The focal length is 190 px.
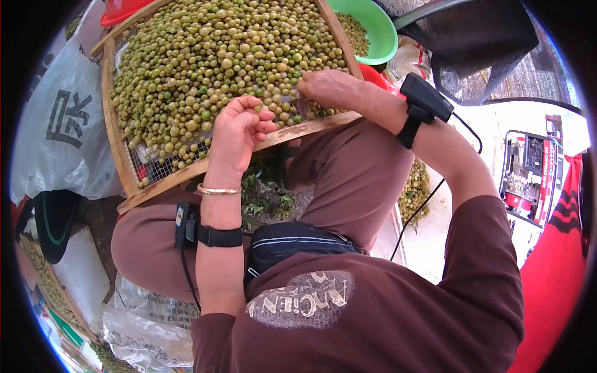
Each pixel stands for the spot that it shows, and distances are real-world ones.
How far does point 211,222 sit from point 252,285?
0.447ft

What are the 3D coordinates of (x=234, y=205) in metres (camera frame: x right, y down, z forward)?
(-0.094, 0.014, 0.248)

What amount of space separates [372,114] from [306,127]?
123 millimetres

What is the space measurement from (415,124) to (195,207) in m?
0.316

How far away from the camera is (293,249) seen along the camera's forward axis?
299 mm

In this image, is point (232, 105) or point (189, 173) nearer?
point (232, 105)

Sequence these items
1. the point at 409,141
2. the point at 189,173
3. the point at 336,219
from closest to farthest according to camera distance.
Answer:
the point at 409,141 < the point at 189,173 < the point at 336,219

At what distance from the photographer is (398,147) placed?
0.860 feet

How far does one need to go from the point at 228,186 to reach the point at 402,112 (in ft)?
0.809

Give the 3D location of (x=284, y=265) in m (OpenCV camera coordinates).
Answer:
(-0.030, 0.112, 0.290)

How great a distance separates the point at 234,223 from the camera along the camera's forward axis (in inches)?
9.78

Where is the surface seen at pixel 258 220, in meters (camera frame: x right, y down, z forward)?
(-0.159, 0.086, 0.655)

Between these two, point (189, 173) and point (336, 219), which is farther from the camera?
point (336, 219)

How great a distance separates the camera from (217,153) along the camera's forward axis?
212 mm

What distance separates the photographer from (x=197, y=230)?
0.229 m

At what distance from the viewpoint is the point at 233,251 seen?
25.5 centimetres

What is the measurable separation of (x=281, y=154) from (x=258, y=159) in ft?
0.247

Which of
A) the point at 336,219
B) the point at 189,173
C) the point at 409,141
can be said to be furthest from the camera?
the point at 336,219

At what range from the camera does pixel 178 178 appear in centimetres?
28.6

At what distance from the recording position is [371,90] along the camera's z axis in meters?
0.232

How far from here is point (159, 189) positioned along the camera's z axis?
0.931 feet

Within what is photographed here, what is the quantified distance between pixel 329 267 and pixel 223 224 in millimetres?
153
